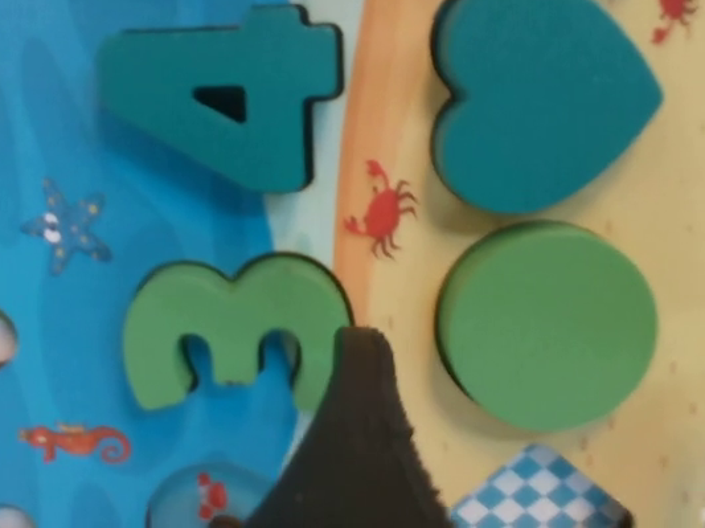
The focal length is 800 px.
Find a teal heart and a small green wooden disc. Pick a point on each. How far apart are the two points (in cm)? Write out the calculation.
Teal heart: pixel (553, 88), depth ≈ 12.3 cm
Small green wooden disc: pixel (548, 319), depth ≈ 12.9 cm
Offset across the image ≈ 3.6 cm
Depth offset = 12.9 − 12.3 = 0.6 cm
Distance = √(offset across the image² + depth offset²) = √(3.6² + 0.6²) = 3.6 cm
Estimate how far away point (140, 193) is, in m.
0.135
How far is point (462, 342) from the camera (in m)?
0.130
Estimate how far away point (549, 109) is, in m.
0.124
